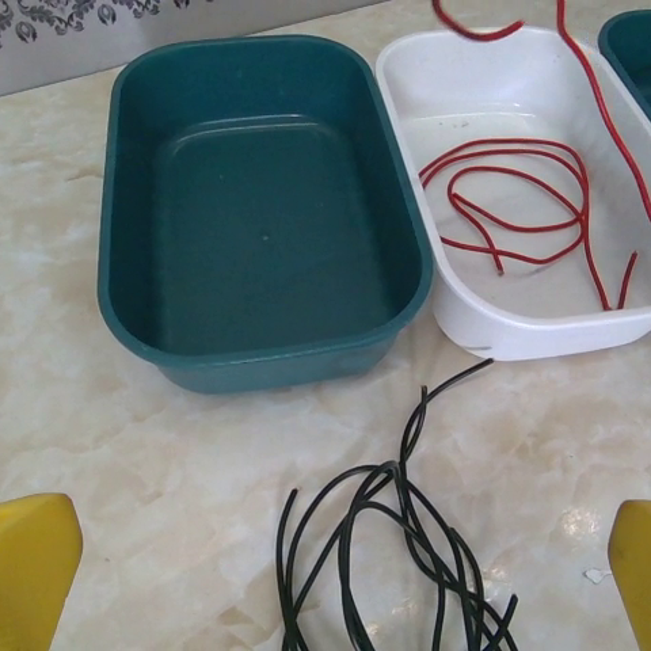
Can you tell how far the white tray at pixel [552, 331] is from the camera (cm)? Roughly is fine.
26 cm
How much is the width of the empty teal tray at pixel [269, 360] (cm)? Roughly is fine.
16 cm
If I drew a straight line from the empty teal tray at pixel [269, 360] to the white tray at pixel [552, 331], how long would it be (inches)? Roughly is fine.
5 in
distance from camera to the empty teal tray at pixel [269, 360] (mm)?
239 mm
